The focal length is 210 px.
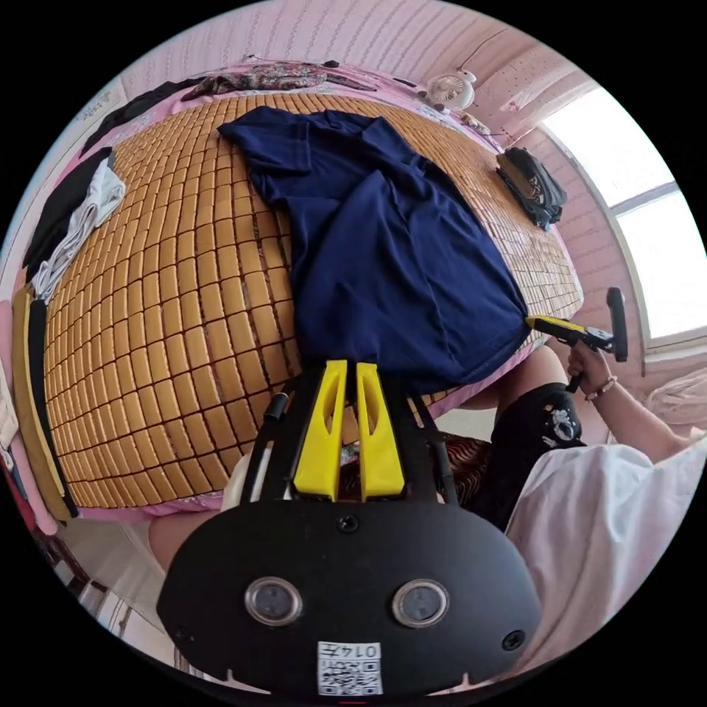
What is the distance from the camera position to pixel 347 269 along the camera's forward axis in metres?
0.215

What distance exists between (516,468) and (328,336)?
1.156 ft

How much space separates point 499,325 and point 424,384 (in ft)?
0.587

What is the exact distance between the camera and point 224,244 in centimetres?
17.6

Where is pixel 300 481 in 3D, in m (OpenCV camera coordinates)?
(-0.019, 0.040, 0.060)

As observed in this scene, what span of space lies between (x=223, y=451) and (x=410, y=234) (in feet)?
1.089

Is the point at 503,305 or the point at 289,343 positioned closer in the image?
the point at 289,343

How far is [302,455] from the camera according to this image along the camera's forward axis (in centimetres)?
6.9

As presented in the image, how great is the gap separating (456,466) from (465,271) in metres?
0.336

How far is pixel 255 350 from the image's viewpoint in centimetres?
18.0

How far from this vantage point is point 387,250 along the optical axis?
0.227 m

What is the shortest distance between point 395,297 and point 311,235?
0.397 feet

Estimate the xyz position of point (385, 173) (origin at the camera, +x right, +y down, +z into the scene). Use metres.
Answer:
(0.046, -0.306, 0.257)

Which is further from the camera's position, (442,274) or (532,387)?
(532,387)

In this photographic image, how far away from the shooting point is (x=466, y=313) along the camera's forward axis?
264mm

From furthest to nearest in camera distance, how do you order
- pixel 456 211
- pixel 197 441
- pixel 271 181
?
1. pixel 456 211
2. pixel 271 181
3. pixel 197 441

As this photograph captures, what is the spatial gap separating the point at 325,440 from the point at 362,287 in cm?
18.1

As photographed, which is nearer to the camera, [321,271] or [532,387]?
[321,271]

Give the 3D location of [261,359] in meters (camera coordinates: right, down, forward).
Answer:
(-0.090, 0.000, 0.181)

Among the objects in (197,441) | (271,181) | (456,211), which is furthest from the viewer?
(456,211)

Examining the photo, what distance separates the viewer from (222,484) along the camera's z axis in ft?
0.508

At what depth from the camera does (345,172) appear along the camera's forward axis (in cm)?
23.2

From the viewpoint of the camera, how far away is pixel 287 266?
0.654 feet
